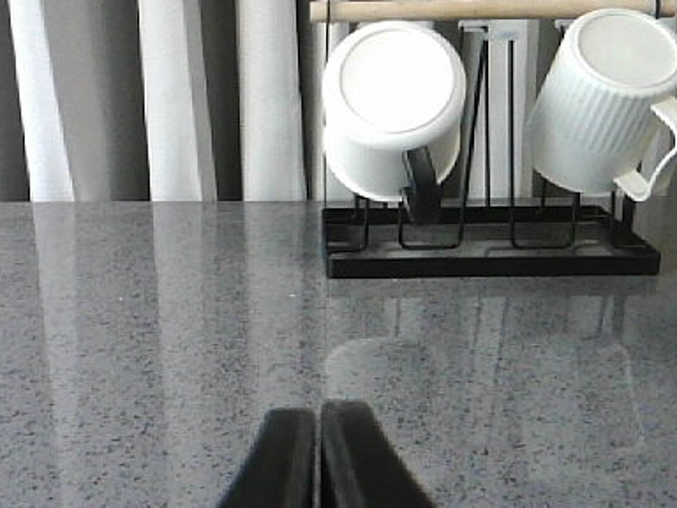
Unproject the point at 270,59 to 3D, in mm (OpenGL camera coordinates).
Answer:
(-57, 163, -720)

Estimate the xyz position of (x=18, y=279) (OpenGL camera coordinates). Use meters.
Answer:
(-0.214, -0.017, -0.580)

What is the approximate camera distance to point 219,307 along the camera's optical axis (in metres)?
0.528

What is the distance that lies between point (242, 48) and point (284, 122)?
71 millimetres

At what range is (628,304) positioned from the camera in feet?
1.736

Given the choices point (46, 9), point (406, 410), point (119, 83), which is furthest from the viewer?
point (119, 83)

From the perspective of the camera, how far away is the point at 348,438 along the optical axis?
102mm

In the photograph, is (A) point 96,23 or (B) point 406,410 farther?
(A) point 96,23

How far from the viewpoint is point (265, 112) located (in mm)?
738

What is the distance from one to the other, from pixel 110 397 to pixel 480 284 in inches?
9.84

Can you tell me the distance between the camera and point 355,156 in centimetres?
53.8

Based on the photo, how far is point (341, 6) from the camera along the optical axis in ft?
1.913

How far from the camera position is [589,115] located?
531 mm

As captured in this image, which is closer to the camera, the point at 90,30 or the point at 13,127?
the point at 90,30

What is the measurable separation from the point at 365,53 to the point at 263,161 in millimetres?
253

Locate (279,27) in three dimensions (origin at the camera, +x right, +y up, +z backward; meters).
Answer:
(-0.049, 0.187, -0.710)

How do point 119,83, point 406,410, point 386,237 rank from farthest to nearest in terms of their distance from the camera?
point 119,83 → point 386,237 → point 406,410

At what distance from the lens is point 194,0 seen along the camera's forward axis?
28.11 inches

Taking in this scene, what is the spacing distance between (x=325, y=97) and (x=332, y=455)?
43.7cm

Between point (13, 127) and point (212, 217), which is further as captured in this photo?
point (13, 127)

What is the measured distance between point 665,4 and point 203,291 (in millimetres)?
362

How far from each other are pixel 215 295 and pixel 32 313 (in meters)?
0.111

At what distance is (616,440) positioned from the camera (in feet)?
1.245
